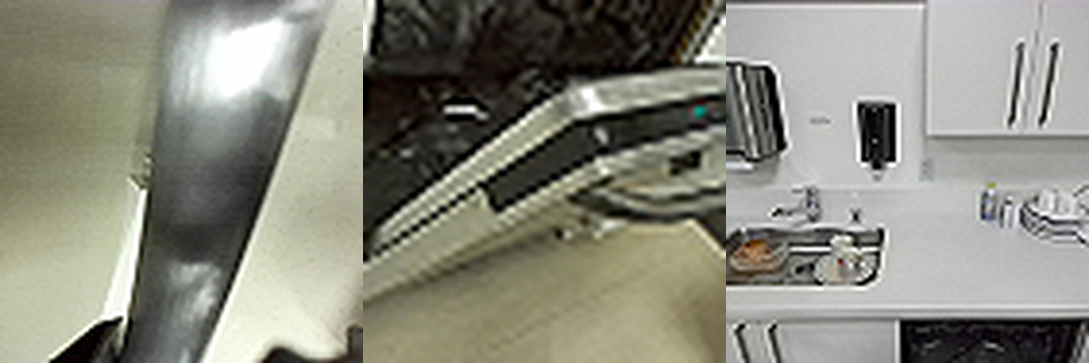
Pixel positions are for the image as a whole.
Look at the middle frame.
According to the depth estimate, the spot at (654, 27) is 1.058 m from the camera.
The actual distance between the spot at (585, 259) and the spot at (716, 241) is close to 0.474 m.
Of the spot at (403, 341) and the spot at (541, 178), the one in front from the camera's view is the spot at (541, 178).
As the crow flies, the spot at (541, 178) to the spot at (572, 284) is 0.902 m.
